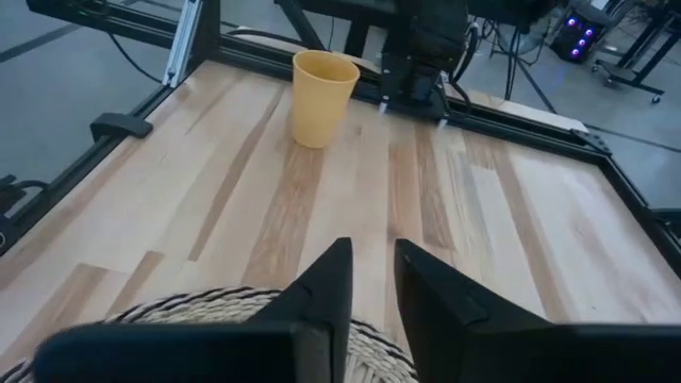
Is the distance from the camera to the spot at pixel (4, 185) smaller than the distance from the camera to the spot at pixel (559, 47)? True or false?
Answer: True.
Along the viewing direction, how far away is the spot at pixel (566, 94)? I need it in meters. Digits only.
Answer: 3.75
Can you see whether the spot at pixel (603, 47) or the spot at pixel (202, 219) is farther from the camera?
Answer: spot at pixel (603, 47)
Under 0.2 m from the camera, the spot at pixel (286, 206)? True or false?
Answer: False.
